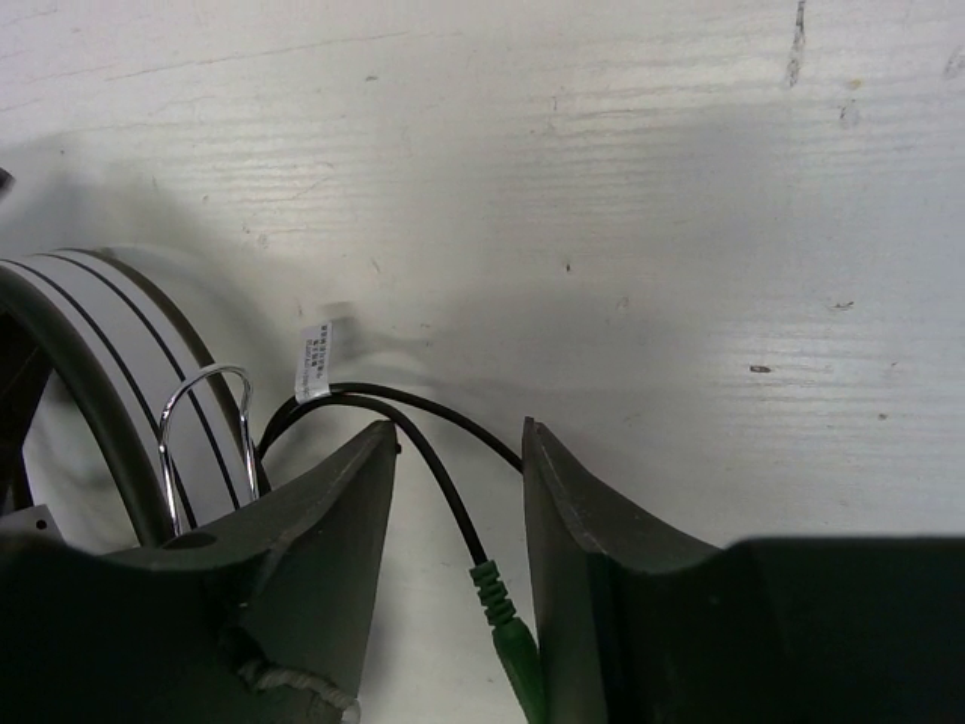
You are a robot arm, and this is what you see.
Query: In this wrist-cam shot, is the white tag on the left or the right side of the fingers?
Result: Left.
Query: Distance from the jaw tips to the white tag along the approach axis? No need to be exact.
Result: 34 millimeters.
